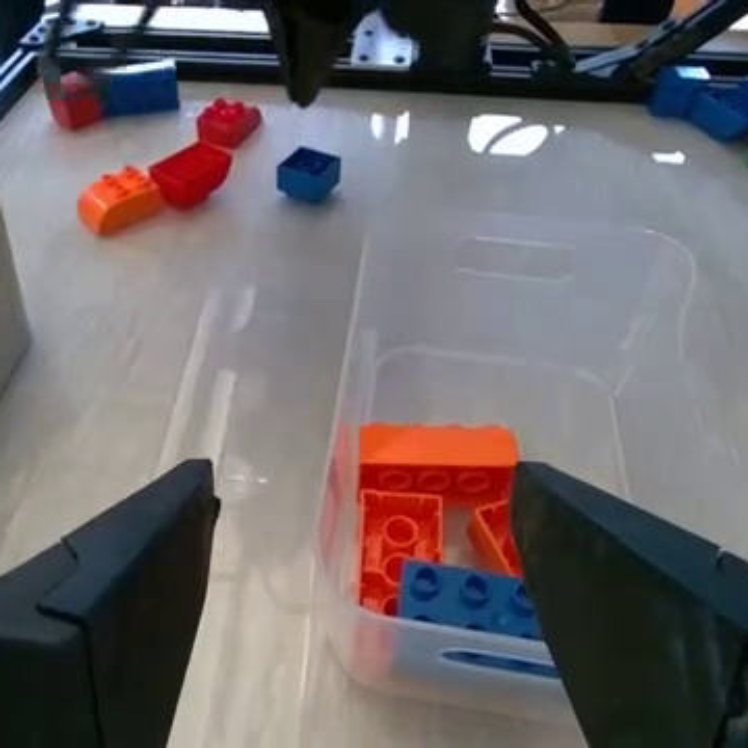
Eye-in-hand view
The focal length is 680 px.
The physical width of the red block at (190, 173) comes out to 0.038 m.
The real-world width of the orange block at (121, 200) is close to 0.037 m.
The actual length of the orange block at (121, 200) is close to 0.052 m.
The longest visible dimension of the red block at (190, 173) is 0.054 m.
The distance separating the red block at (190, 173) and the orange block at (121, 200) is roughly 0.049 m.
